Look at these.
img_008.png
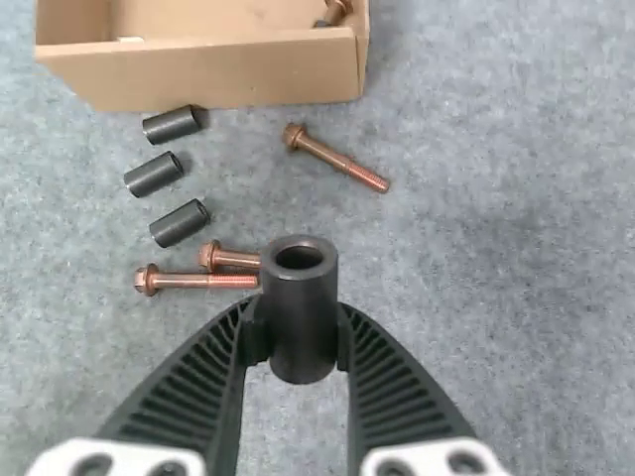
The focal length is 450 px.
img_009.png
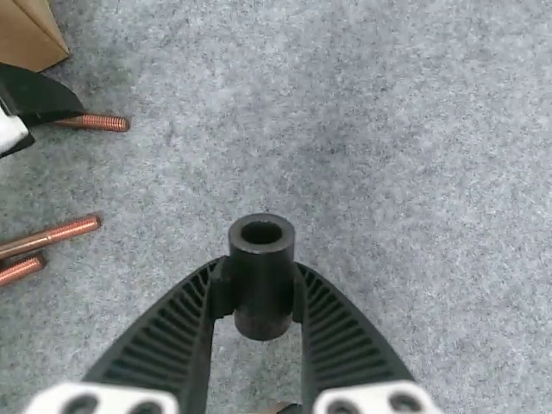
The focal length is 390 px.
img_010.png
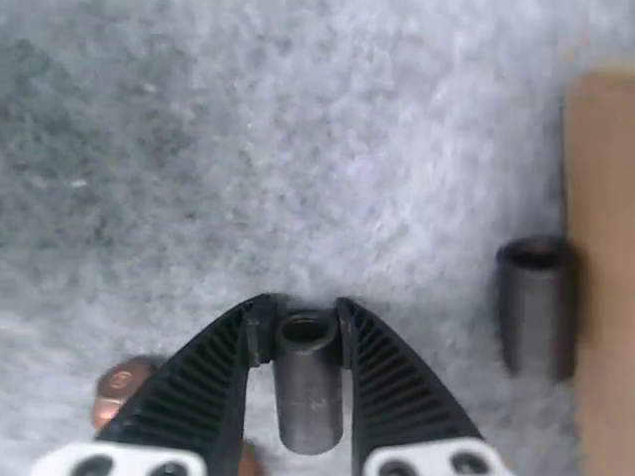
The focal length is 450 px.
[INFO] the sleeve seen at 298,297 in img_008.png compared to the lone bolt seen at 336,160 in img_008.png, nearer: the sleeve
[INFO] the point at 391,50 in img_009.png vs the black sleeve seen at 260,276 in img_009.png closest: the black sleeve seen at 260,276 in img_009.png
